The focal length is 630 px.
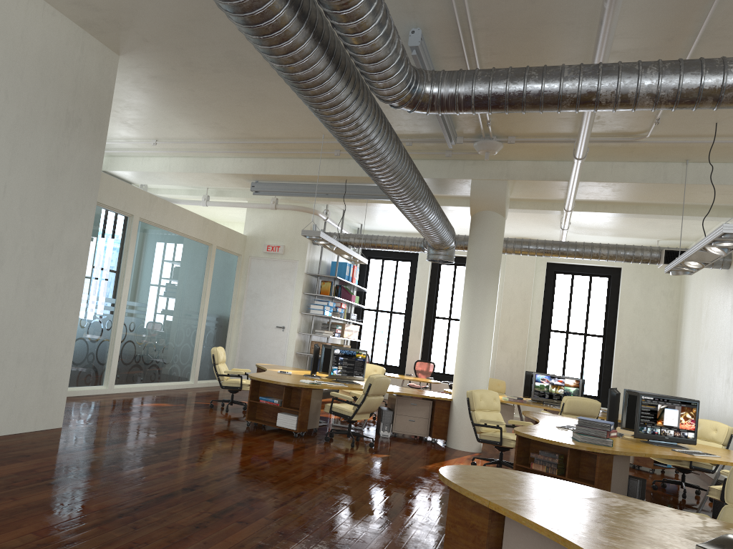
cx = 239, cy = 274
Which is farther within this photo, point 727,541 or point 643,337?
point 643,337

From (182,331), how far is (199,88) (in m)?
5.72

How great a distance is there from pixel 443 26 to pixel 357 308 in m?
12.1

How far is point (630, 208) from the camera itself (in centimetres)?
1118

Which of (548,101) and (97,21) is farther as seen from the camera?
(97,21)

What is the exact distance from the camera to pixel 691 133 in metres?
7.60

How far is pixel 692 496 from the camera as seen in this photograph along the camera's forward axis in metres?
8.37

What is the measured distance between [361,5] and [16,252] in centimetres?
422

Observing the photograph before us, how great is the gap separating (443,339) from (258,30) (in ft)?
66.2

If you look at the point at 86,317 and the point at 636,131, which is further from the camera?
the point at 86,317

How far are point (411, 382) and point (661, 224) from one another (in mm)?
6736

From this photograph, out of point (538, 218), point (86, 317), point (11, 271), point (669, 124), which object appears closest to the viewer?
point (11, 271)

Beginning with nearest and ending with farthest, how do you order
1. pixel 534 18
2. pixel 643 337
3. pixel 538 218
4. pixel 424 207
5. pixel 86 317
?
pixel 534 18
pixel 424 207
pixel 86 317
pixel 538 218
pixel 643 337

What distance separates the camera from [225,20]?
20.8 ft

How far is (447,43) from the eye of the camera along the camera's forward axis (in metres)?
6.20

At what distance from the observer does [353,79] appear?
520 centimetres

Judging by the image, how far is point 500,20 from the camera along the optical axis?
5.65 meters

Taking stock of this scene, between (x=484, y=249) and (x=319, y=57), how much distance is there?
20.6ft

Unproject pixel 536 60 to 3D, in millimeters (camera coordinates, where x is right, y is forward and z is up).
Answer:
(2947, 6304, 2129)

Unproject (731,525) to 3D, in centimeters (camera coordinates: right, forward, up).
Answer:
(264, 340, -135)

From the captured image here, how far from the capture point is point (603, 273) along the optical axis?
49.6 ft

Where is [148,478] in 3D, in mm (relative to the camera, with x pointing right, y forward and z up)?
(-801, 5581, -1797)

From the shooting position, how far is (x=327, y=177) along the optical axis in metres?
10.9
